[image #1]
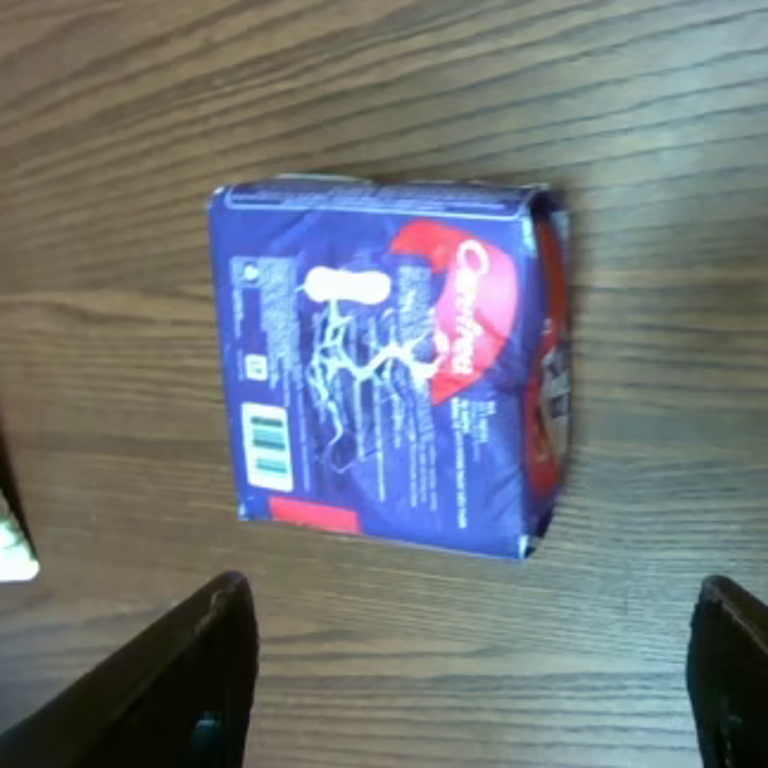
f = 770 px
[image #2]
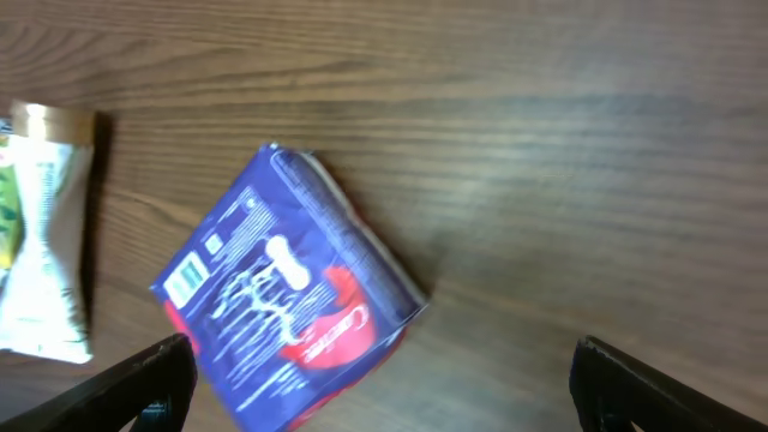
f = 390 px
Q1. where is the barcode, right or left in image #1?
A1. Left.

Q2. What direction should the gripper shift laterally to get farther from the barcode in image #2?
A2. Right.

